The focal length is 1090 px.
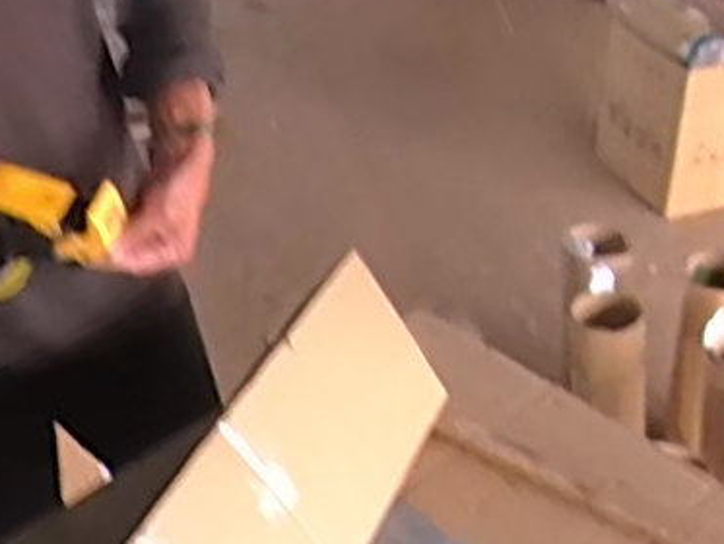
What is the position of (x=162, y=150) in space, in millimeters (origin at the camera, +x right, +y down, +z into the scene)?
(-191, -116, 1044)

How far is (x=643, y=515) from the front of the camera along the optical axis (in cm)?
101.4

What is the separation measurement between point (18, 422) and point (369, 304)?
449 millimetres

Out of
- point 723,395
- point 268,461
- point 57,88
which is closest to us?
point 268,461

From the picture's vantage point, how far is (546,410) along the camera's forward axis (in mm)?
1155

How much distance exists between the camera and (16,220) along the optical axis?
93.9cm

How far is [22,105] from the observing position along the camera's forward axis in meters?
1.01

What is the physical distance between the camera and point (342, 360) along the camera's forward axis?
1.02m

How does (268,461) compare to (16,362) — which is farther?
(16,362)

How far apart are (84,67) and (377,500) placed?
0.50 meters

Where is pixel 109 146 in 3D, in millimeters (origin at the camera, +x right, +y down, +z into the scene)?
(-258, -128, 1119)

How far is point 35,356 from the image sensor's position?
3.760ft

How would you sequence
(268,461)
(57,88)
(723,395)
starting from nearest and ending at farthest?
(268,461) → (57,88) → (723,395)

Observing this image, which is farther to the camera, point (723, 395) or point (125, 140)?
point (723, 395)

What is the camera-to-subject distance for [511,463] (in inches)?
42.17

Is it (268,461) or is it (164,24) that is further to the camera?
(164,24)

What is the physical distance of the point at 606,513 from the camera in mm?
1020

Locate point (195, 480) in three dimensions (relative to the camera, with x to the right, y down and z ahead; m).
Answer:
(-0.135, 0.169, 0.888)

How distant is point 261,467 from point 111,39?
483 mm

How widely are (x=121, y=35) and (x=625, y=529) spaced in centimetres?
69.1

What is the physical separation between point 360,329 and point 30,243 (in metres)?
0.31

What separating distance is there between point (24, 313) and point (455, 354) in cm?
45.7

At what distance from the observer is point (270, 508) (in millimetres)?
926
